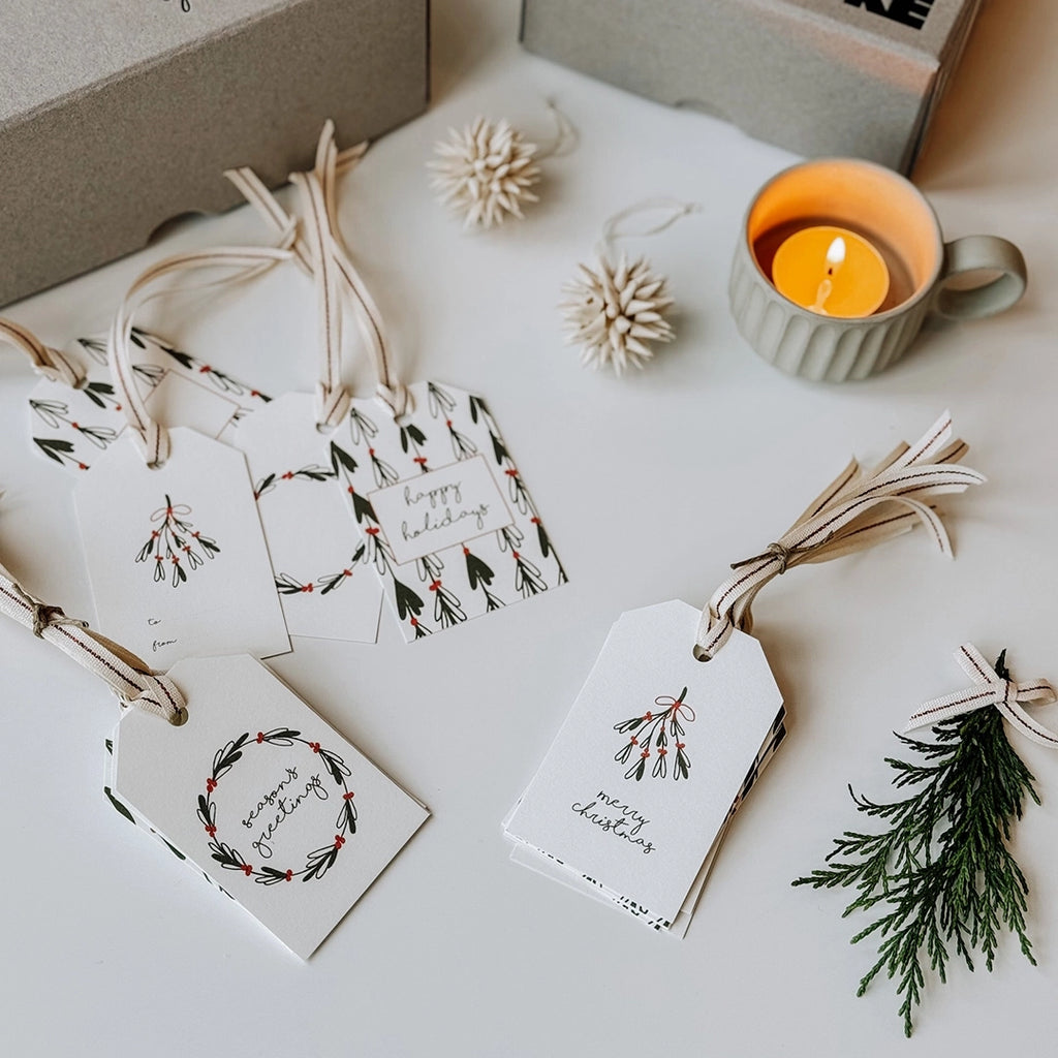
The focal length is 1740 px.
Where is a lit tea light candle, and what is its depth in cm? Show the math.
Location: (831, 272)
Endpoints: (775, 257), (888, 288)
Size in pixels = √((888 - 775)² + (288 - 257)²) = 117 px
Physical size ≈ 4.1 cm
Distance = focal length · physical size / size in pixels = 1740 · 4.1 / 117 = 61.0 cm
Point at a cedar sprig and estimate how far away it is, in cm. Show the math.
Location: (939, 857)
Endpoints: (905, 1031), (1003, 654)
Size in pixels = √((1003 - 905)² + (1031 - 654)²) = 390 px
Physical size ≈ 11.9 cm
Distance = focal length · physical size / size in pixels = 1740 · 11.9 / 390 = 53.1 cm
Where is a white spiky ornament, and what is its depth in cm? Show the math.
Location: (622, 296)
Endpoints: (597, 367), (658, 198)
Size in pixels = √((658 - 597)² + (367 - 198)²) = 180 px
Physical size ≈ 6.1 cm
Distance = focal length · physical size / size in pixels = 1740 · 6.1 / 180 = 59.0 cm
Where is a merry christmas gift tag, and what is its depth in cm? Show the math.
Location: (650, 757)
Endpoints: (592, 878), (697, 612)
Size in pixels = √((697 - 592)² + (878 - 612)²) = 286 px
Physical size ≈ 8.9 cm
Distance = focal length · physical size / size in pixels = 1740 · 8.9 / 286 = 54.1 cm
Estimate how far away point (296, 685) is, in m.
0.55
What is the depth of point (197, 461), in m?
0.58
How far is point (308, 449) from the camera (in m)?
0.58
